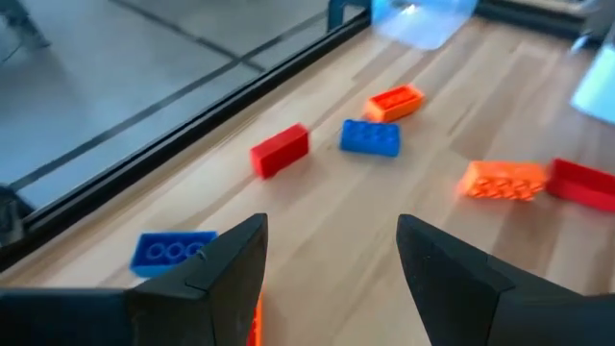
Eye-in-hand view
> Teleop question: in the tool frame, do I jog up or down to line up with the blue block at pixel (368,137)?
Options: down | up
down
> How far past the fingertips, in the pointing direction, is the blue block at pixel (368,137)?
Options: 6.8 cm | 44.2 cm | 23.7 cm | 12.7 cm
23.7 cm
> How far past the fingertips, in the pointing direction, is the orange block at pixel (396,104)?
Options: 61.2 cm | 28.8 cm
28.8 cm
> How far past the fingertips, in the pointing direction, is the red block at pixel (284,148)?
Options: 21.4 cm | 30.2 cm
21.4 cm
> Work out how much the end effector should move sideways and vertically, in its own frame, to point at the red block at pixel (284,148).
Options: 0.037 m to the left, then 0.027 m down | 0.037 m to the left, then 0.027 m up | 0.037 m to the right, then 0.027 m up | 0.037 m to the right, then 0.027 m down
0.037 m to the left, then 0.027 m down
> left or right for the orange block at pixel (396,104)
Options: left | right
right
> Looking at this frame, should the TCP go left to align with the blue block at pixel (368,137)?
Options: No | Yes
No
